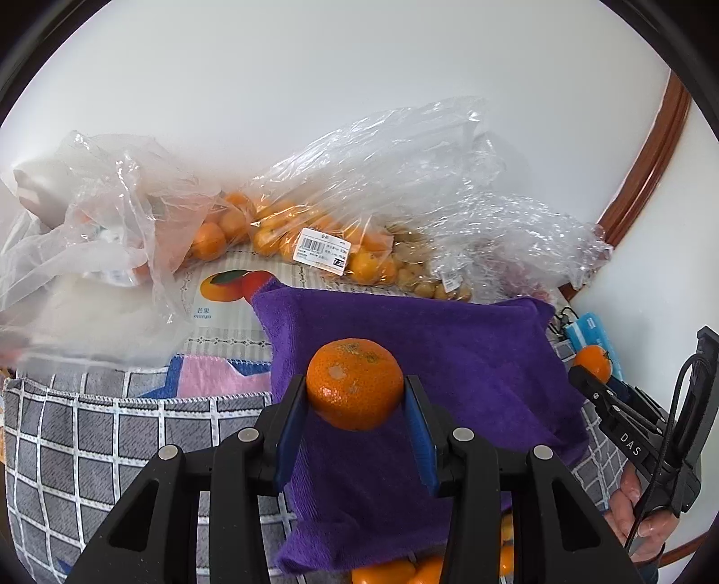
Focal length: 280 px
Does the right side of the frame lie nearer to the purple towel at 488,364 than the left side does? yes
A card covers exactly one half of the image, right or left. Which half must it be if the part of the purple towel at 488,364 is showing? left
